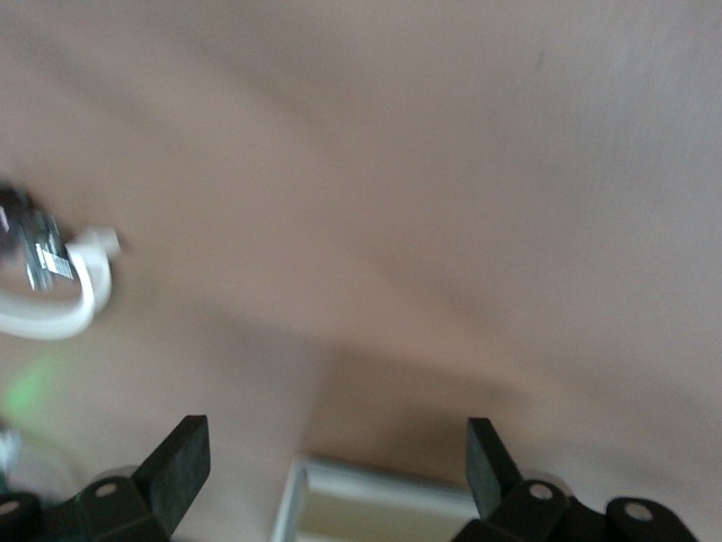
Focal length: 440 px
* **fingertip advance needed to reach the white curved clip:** 21.7 centimeters
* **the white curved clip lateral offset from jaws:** Left 28.3 centimeters
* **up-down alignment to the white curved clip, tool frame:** Up 0.5 centimeters
